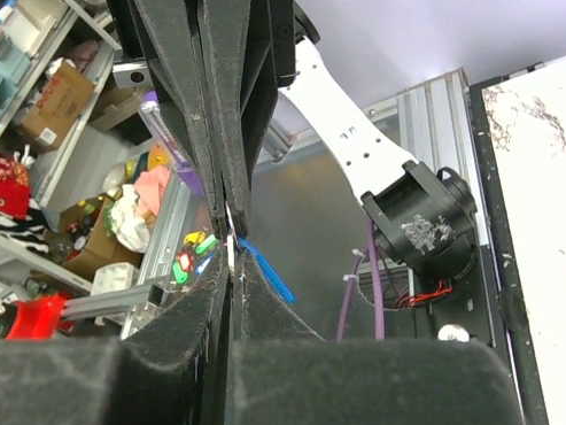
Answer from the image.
the surface at (84, 290) ↔ the surface at (278, 136) distance: 1.571 m
distance from camera to the surface at (483, 145): 0.565 m
the surface at (564, 308) depth value: 0.422 m
nearest pick (the surface at (278, 136), the surface at (530, 231)): the surface at (530, 231)
the surface at (203, 101) compared to the surface at (124, 94), nearer: the surface at (203, 101)
the surface at (84, 290) depth (from camera): 1.968 m
Distance (the surface at (203, 101), the surface at (564, 308)): 0.415 m
direct distance the surface at (530, 231)–the surface at (124, 94): 2.438 m
